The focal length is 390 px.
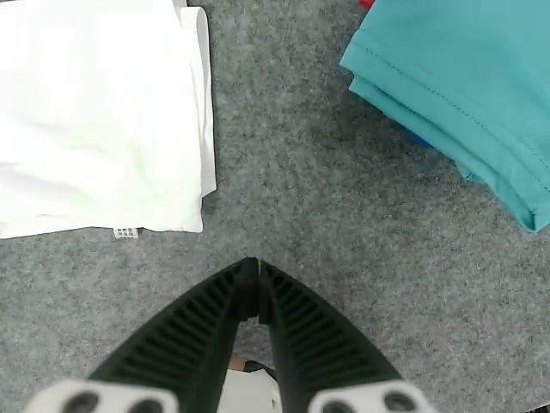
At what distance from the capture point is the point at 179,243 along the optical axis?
24.8cm

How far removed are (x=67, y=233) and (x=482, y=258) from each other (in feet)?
0.883

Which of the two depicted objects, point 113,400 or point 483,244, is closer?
point 113,400

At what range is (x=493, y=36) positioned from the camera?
0.609ft

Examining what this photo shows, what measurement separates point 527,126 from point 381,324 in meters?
0.145

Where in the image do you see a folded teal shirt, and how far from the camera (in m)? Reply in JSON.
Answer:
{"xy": [464, 77], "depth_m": 0.185}

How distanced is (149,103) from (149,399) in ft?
0.675

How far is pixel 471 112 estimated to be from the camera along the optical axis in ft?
0.611

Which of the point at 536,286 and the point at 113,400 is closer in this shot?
the point at 113,400

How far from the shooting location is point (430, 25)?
0.183 m

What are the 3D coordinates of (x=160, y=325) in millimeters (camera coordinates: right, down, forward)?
(-30, 29, 96)

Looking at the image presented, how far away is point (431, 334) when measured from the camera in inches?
10.18

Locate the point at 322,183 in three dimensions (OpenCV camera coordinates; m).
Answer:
(0.025, -0.015, 0.250)

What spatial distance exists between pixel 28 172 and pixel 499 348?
1.071 ft

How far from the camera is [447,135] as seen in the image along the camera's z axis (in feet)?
0.617

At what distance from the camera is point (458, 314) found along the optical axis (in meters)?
0.260

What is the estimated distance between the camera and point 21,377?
0.815 feet

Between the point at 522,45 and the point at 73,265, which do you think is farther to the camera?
the point at 73,265
